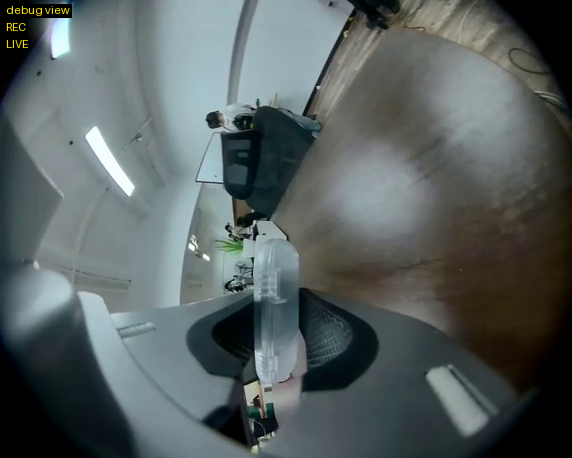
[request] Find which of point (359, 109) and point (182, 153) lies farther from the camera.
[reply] point (182, 153)
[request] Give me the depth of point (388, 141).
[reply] 10.5 centimeters
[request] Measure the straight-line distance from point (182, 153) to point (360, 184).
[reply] 363.8 centimeters
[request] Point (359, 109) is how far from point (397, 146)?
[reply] 8.6 centimeters
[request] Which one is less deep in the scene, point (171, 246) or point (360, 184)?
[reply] point (360, 184)
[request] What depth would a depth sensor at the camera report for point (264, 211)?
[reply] 66.5 centimeters
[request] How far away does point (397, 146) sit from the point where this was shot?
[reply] 9.7 centimeters
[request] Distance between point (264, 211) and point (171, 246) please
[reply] 283.7 centimeters
